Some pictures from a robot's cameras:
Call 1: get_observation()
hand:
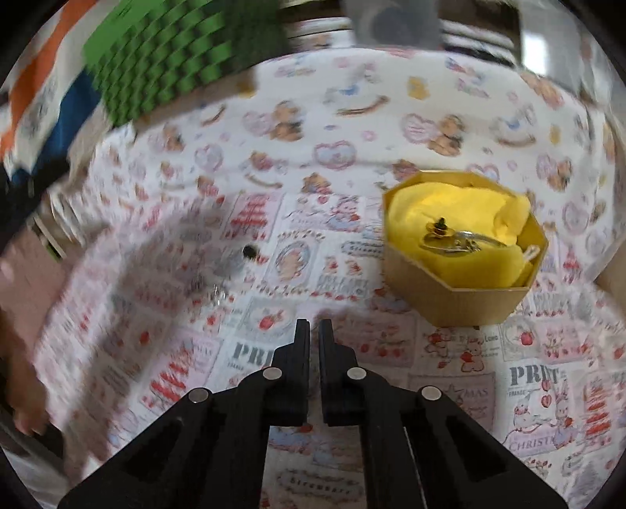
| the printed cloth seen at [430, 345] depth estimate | 4.9 in. |
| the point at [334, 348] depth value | 3.7 in. |
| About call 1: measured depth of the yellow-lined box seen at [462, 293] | 4.1 in. |
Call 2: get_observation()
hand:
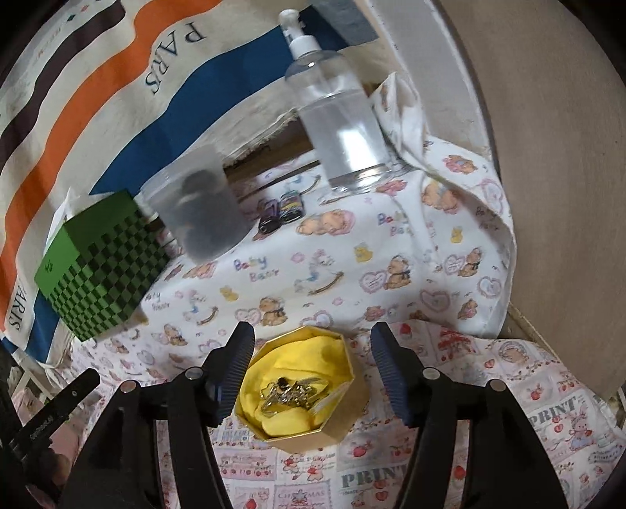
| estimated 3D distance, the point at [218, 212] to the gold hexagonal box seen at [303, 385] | 7.4 in. |
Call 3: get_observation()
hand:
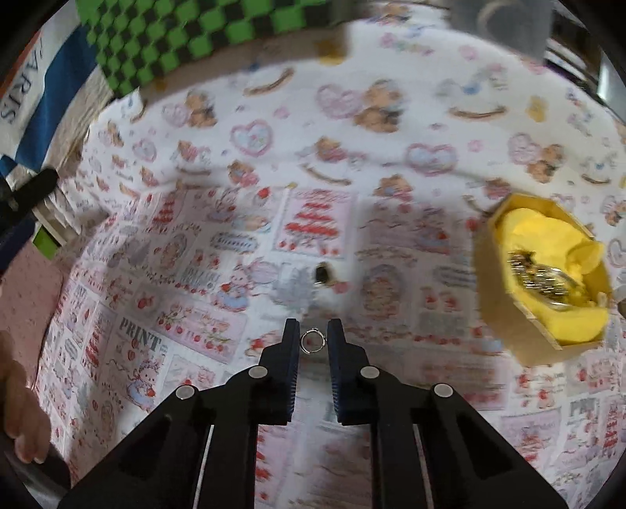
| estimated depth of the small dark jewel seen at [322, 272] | 6.2 in. |
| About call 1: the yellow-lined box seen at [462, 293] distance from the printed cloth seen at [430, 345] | 1.6 in. |
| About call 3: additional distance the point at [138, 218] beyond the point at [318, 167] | 2.6 in. |
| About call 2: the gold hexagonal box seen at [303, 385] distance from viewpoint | 8.2 in. |
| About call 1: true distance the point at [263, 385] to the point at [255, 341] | 3.1 in. |
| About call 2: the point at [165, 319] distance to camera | 9.2 in. |
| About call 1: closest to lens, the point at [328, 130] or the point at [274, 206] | The point at [328, 130]. |
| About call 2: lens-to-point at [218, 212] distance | 8.5 in. |
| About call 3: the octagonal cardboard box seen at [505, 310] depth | 4.0 in. |
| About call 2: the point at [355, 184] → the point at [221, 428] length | 11.8 in. |
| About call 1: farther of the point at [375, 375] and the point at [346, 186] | The point at [346, 186]. |
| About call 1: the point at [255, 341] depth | 5.8 in. |
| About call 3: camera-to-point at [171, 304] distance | 6.3 in. |
